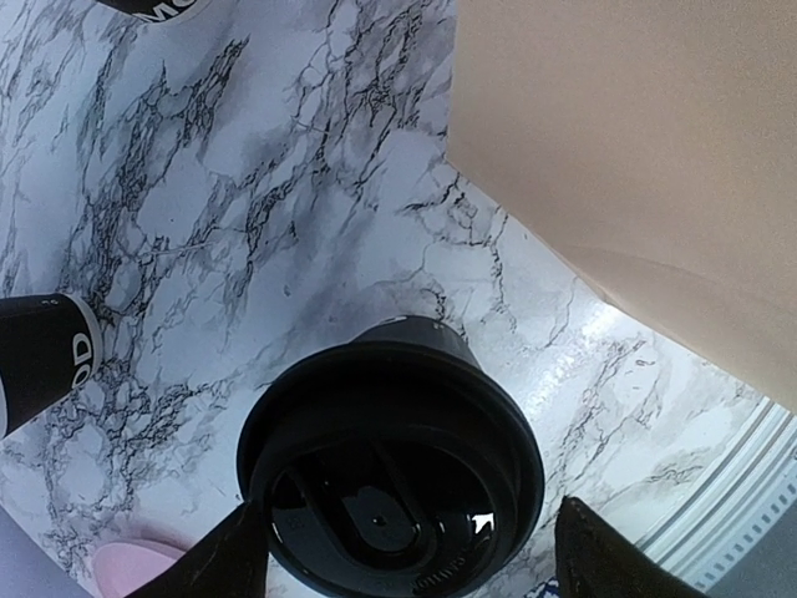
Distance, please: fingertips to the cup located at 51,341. About 22.6 cm.
